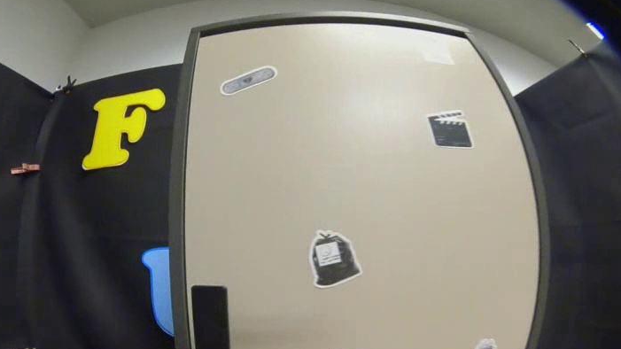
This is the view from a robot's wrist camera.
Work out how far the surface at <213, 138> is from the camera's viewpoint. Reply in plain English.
The surface at <213, 138> sits about 25.3 cm away.

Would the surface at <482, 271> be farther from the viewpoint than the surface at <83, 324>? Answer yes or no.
No.

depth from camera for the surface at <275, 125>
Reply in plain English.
That's 25.5 cm.

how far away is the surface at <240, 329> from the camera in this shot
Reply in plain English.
The depth is 19.2 cm.

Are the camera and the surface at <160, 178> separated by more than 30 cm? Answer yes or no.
Yes.

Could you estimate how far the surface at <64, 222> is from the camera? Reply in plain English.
54.9 cm from the camera.

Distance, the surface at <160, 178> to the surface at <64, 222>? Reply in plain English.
Straight line: 32.2 cm.

